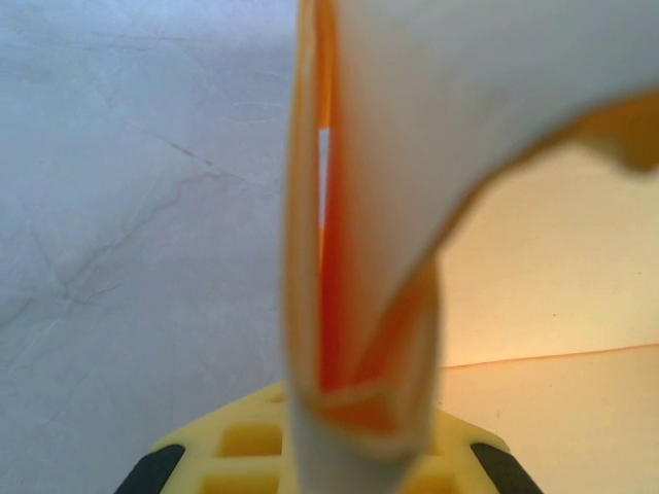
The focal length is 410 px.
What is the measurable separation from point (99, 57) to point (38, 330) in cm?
11.2

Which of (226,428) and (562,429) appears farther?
(562,429)

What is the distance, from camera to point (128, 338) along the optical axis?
131mm

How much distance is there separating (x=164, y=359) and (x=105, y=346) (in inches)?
0.73

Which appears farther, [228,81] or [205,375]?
[228,81]

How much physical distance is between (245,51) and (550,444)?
0.682 feet

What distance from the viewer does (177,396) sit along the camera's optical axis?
130 millimetres

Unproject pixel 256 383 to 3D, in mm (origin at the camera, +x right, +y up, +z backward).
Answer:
(-23, -47, -139)

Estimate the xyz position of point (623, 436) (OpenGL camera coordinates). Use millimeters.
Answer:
(111, -70, -149)

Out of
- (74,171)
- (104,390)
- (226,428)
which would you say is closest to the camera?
(226,428)

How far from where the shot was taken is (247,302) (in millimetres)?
148

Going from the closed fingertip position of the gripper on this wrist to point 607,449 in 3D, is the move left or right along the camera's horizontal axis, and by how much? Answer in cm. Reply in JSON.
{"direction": "right", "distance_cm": 10.3}

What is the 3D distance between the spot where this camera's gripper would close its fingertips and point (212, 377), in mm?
58

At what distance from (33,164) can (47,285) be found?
4.5 centimetres

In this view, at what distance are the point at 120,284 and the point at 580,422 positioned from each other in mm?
173

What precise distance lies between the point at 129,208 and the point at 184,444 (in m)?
0.11

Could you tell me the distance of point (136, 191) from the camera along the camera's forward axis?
0.15 metres

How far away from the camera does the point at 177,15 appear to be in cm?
18.5

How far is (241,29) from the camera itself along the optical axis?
0.19 metres

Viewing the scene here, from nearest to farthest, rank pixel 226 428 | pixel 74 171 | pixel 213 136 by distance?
pixel 226 428, pixel 74 171, pixel 213 136

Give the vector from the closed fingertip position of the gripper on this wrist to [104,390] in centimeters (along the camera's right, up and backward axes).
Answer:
(-6.9, -0.9, -3.1)

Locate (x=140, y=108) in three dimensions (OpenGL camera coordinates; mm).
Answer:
(-74, 56, -162)

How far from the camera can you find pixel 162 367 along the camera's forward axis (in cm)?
13.1

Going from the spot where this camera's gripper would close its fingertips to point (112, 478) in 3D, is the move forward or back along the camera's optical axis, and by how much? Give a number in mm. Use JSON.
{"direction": "forward", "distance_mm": 24}

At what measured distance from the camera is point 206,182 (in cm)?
16.0

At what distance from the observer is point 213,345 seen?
5.47 inches
